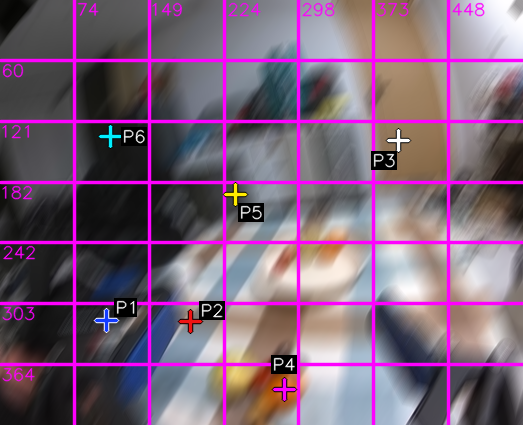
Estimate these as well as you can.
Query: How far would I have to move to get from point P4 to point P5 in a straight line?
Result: 9.1 feet
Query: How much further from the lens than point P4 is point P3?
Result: 7.1 feet
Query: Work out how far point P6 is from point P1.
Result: 10.5 feet
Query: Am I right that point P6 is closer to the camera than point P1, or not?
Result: no
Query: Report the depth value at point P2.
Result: 1.3 feet
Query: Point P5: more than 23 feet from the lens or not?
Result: no
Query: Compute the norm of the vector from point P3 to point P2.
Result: 9.4 feet
